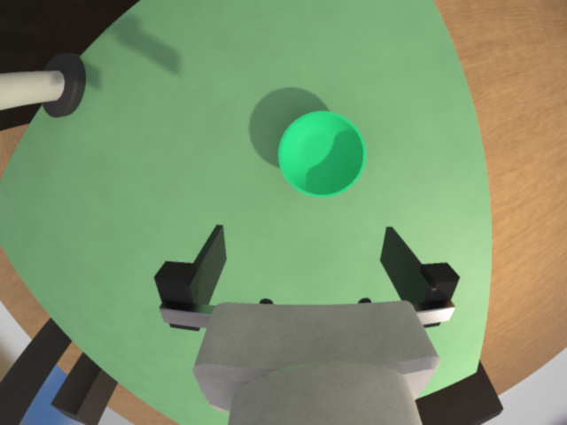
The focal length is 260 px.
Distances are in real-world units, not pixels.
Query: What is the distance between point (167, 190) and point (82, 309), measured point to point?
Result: Point (167, 190) and point (82, 309) sit about 0.393 m from each other.
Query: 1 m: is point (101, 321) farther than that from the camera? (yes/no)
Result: No.
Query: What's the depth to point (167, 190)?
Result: Seen from the camera, point (167, 190) lies at a depth of 0.289 m.
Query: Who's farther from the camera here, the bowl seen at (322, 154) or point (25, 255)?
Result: Of the bowl seen at (322, 154) and point (25, 255), the one with the larger depth is point (25, 255).
